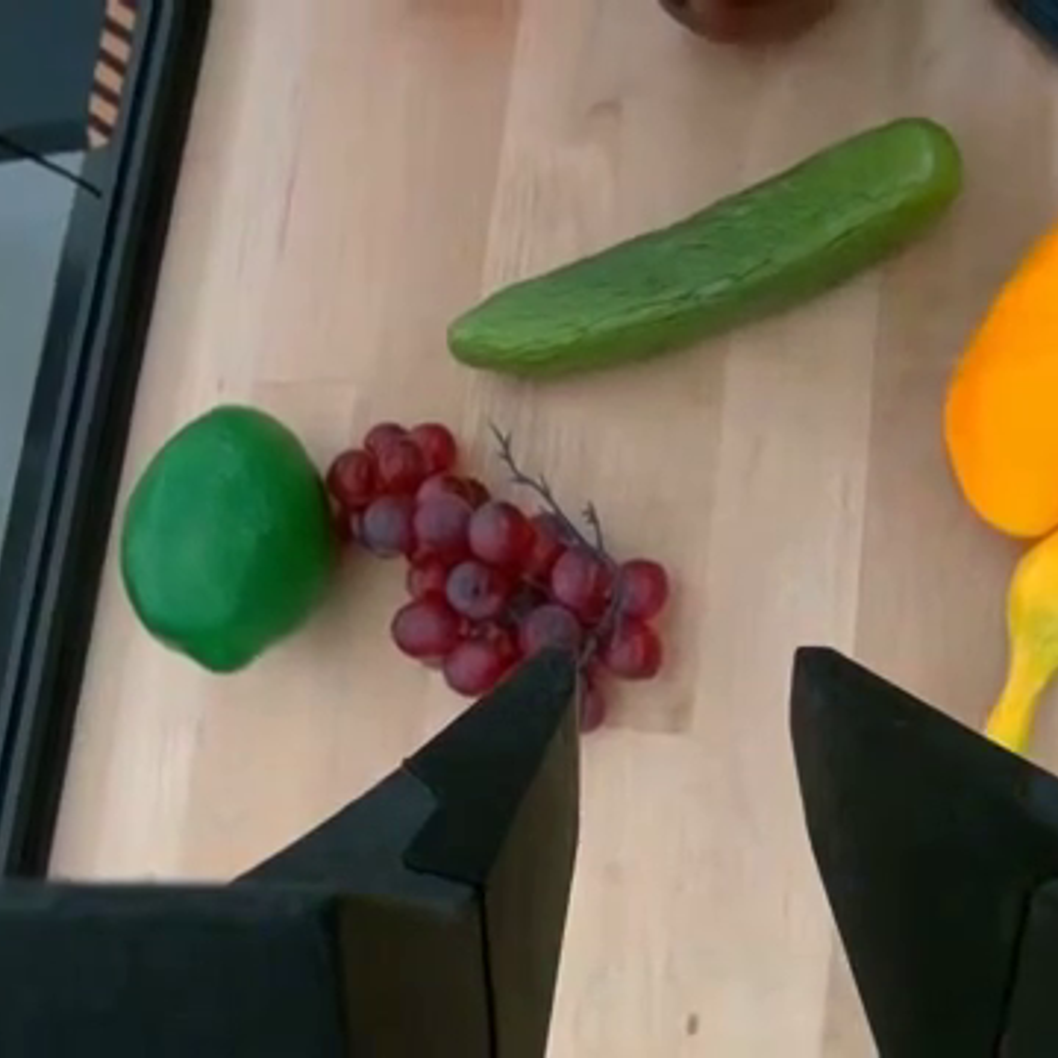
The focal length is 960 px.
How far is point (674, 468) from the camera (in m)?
0.308
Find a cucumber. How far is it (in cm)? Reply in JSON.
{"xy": [712, 248], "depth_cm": 28.1}
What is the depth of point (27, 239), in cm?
174.5
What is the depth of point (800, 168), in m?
0.277
